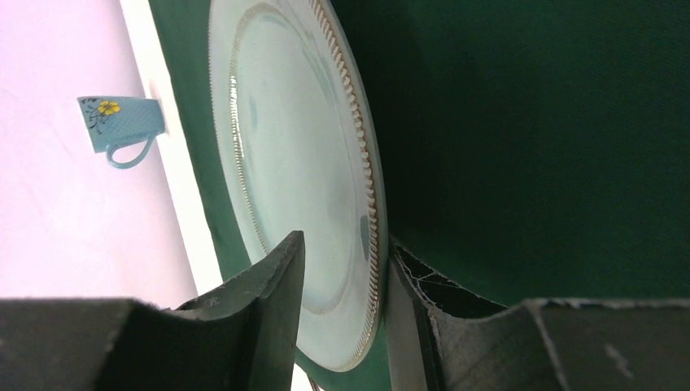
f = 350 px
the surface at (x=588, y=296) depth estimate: 9.7 centimetres
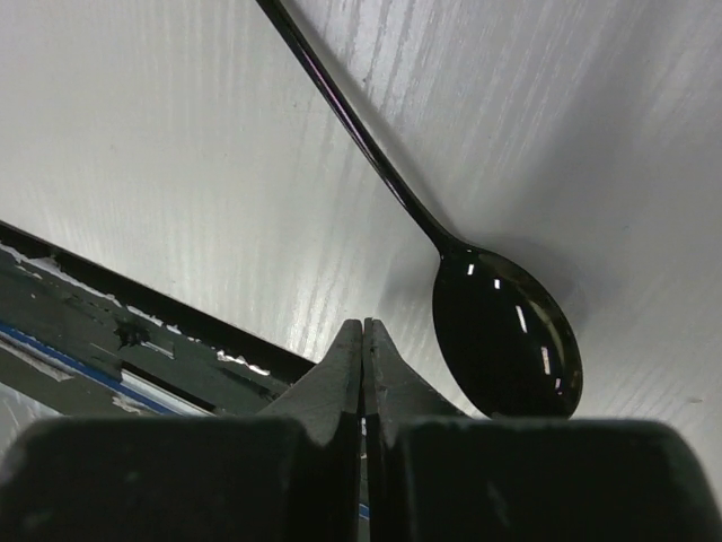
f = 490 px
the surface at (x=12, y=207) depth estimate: 20.7 centimetres
